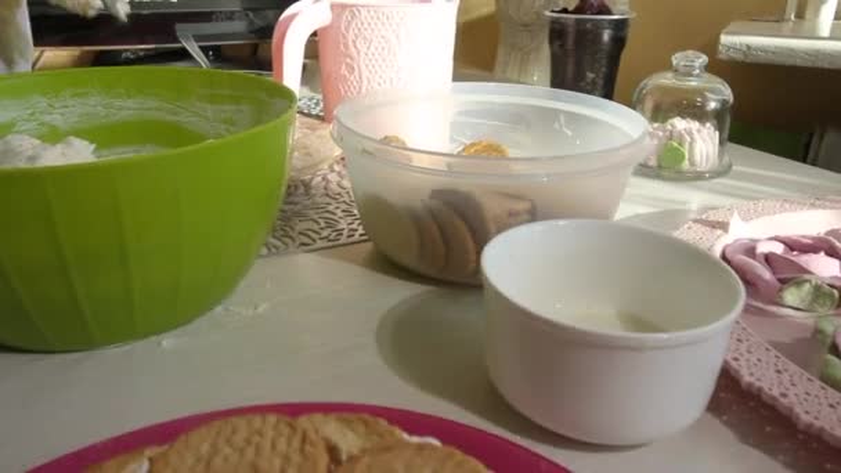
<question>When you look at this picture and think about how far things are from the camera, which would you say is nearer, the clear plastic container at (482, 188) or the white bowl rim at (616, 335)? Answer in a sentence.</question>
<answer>Between the clear plastic container at (482, 188) and the white bowl rim at (616, 335), the lens is nearest to the white bowl rim.</answer>
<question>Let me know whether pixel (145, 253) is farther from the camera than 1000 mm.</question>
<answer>no</answer>
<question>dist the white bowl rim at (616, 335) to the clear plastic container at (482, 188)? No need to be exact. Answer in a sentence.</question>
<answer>Going straight from the white bowl rim at (616, 335) to the clear plastic container at (482, 188) covers 168 mm.</answer>
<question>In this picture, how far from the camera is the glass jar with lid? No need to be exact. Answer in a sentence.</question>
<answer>Relative to the camera, the glass jar with lid sits at a depth of 942 mm.</answer>
